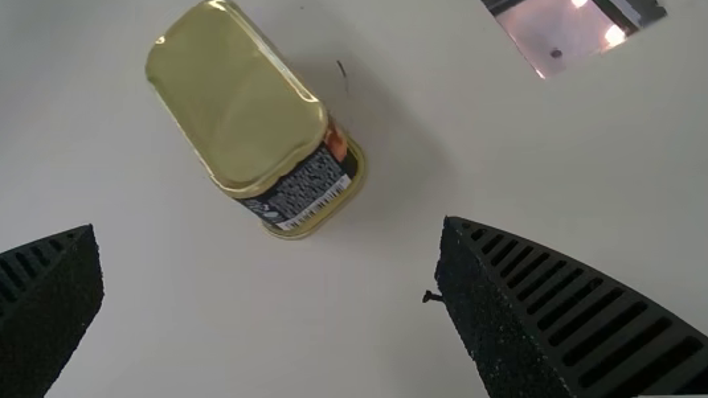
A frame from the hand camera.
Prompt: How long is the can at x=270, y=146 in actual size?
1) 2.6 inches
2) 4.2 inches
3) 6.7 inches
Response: 2

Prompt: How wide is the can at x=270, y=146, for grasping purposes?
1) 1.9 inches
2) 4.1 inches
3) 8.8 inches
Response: 1

